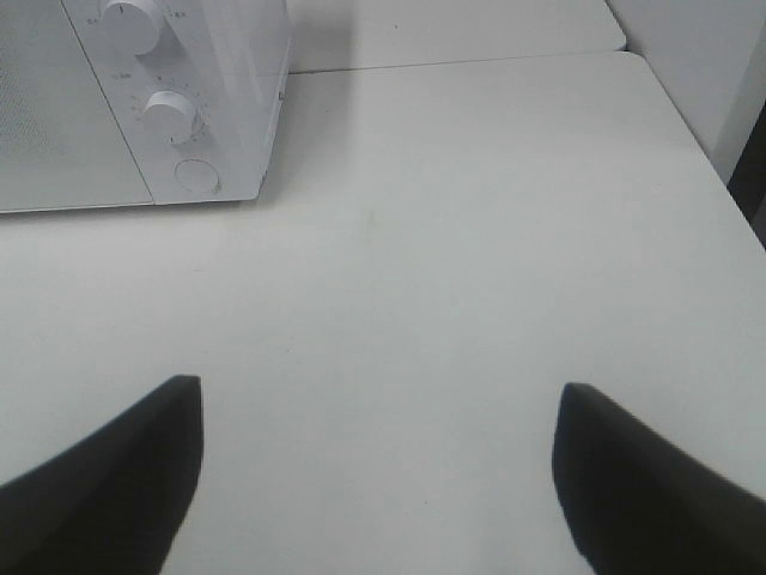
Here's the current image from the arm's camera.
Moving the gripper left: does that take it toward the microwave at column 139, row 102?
yes

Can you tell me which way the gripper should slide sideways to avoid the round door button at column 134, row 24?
right

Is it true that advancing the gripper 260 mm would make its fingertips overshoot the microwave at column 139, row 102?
no

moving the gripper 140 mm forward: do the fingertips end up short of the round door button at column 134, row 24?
yes

